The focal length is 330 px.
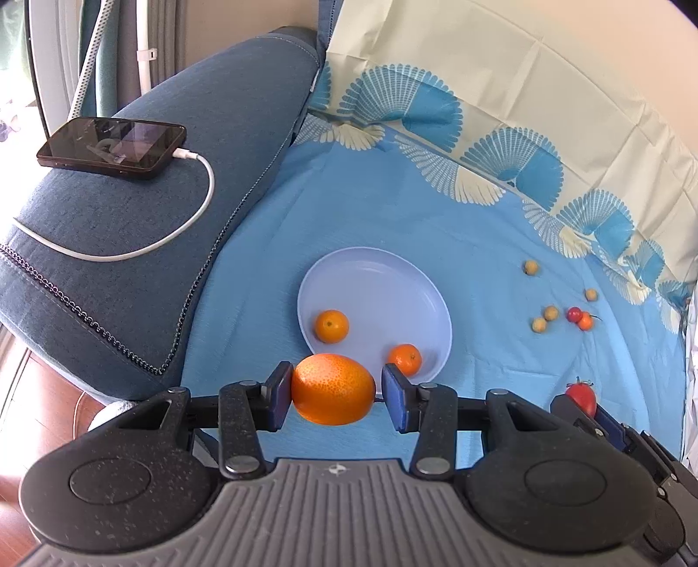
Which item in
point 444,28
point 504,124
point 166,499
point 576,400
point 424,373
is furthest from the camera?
point 504,124

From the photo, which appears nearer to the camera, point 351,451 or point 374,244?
point 351,451

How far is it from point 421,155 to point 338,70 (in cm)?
23.7

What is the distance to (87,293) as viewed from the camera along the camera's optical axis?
179mm

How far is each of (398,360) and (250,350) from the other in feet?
0.52

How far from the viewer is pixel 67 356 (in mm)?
160

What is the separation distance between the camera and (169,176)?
246 millimetres

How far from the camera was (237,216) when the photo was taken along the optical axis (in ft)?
1.28

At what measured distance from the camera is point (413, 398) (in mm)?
103

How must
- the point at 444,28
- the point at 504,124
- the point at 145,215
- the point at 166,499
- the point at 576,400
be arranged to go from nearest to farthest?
the point at 166,499 < the point at 576,400 < the point at 145,215 < the point at 444,28 < the point at 504,124

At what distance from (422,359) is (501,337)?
156mm

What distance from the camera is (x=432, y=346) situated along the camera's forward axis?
14.99 inches

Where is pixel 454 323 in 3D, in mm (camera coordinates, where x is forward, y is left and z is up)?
(425, -157, -43)

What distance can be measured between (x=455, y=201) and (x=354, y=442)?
464mm

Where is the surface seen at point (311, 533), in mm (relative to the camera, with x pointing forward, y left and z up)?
(43, 5, -40)

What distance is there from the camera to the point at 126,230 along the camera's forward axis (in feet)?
0.69

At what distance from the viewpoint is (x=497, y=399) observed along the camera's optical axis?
3.49 inches

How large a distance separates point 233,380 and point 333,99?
54.0cm

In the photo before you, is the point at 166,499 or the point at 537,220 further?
the point at 537,220

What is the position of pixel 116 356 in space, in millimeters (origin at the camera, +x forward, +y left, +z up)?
(197, 166, -48)

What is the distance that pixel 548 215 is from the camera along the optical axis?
0.61 metres

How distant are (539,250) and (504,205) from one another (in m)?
0.12
